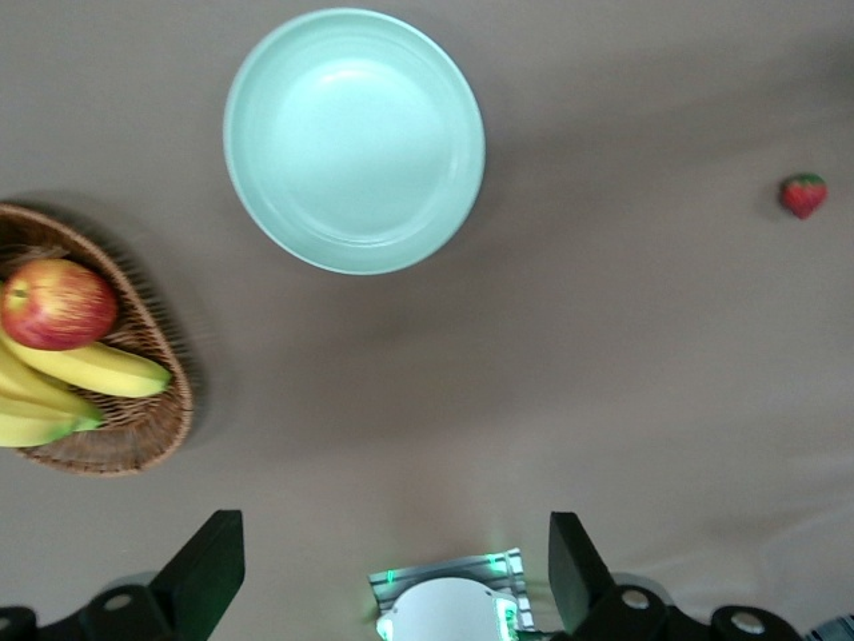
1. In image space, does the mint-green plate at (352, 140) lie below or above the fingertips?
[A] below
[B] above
B
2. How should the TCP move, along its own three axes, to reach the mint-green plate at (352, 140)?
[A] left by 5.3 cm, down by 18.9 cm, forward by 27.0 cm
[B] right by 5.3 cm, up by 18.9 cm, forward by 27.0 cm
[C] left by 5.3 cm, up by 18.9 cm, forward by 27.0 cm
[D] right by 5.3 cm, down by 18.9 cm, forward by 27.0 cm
C
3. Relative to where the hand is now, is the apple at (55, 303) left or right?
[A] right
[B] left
B
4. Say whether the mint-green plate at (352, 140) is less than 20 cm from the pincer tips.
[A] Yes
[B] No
B
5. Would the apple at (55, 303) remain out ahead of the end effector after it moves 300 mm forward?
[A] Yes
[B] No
B
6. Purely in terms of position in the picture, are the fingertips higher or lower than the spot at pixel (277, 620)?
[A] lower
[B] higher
B
